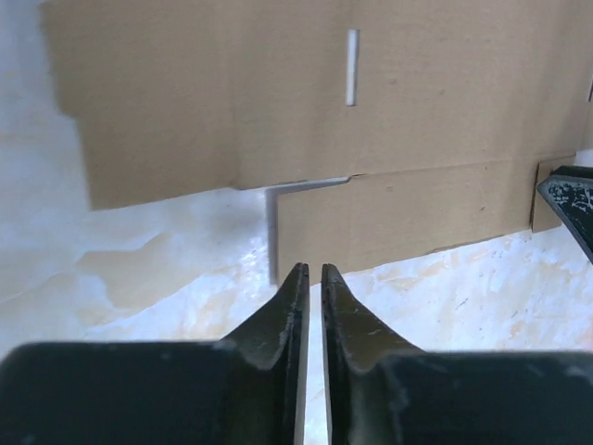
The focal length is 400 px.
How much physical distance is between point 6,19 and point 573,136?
28.8 cm

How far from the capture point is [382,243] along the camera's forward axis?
20.2 centimetres

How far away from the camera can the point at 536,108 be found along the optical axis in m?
0.222

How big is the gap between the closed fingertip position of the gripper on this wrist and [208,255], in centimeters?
4.5

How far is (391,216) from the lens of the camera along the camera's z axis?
0.199 metres

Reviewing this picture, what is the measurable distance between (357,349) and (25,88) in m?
0.122

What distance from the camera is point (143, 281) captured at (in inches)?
6.13

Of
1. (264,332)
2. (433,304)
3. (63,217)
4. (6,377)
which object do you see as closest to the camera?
(6,377)

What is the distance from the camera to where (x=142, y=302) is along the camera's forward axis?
0.158 meters

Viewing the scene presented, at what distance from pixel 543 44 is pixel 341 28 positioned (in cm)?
12.8

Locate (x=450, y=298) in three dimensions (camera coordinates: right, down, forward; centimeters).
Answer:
(9.4, 4.6, 23.9)

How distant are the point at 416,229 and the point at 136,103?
145mm

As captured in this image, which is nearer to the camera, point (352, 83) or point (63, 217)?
point (63, 217)

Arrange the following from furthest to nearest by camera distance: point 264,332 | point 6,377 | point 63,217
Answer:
1. point 63,217
2. point 264,332
3. point 6,377

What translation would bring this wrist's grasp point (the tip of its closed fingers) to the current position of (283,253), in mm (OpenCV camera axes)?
(-12, -6, 30)

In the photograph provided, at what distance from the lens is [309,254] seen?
184 mm

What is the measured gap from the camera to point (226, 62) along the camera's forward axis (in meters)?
0.144

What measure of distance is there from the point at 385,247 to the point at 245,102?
10.2cm

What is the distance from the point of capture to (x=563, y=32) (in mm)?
213

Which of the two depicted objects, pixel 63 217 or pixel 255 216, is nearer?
pixel 63 217

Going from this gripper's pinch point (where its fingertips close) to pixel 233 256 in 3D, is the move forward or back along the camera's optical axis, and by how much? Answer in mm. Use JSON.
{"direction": "forward", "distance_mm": 20}

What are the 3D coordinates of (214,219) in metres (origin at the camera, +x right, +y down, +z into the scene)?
(-0.032, -0.001, 0.160)

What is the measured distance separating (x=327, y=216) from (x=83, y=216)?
9.7cm

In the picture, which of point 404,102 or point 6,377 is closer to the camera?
point 6,377

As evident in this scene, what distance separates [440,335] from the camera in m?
0.246

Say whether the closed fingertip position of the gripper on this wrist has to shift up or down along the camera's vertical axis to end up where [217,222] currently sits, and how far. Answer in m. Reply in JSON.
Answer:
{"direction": "up", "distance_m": 0.019}

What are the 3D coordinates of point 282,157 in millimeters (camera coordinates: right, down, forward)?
(-6, -27, 164)
